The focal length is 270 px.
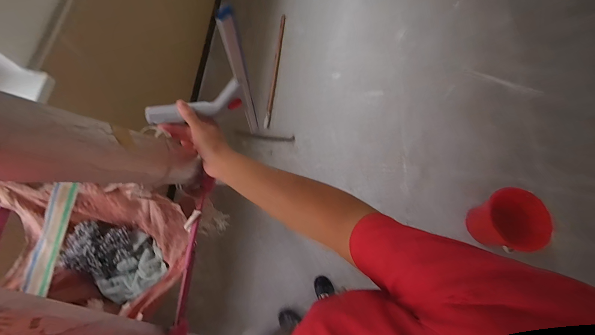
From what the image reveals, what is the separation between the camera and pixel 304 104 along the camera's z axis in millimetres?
1966

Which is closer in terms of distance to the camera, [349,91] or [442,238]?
[442,238]

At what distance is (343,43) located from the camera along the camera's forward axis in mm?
2050

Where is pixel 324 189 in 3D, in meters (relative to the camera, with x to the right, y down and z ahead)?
(0.041, 0.034, 0.415)

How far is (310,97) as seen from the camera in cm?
198.1

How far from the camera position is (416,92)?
80.35 inches

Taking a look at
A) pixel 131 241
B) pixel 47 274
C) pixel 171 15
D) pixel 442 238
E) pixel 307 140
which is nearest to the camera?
pixel 442 238

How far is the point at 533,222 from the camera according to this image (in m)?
1.445

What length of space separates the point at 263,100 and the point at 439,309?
68.18 inches

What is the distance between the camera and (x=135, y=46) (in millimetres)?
1347

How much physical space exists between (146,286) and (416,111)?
6.489 ft

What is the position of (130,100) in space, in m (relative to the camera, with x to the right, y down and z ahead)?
(-0.864, -0.346, 1.418)

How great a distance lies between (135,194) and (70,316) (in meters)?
0.178

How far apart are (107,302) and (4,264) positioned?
198 mm

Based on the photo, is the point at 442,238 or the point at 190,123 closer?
the point at 442,238

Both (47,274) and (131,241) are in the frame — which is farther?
(131,241)

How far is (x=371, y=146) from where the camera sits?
1900 mm

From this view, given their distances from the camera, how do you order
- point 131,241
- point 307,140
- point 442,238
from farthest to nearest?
point 307,140 > point 131,241 > point 442,238

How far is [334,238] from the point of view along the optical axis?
41.9cm

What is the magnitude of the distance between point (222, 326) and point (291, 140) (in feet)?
3.670

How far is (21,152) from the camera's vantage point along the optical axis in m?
0.213

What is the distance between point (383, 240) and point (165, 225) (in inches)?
15.31

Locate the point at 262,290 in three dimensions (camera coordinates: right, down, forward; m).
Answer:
(-0.189, 0.654, 1.464)
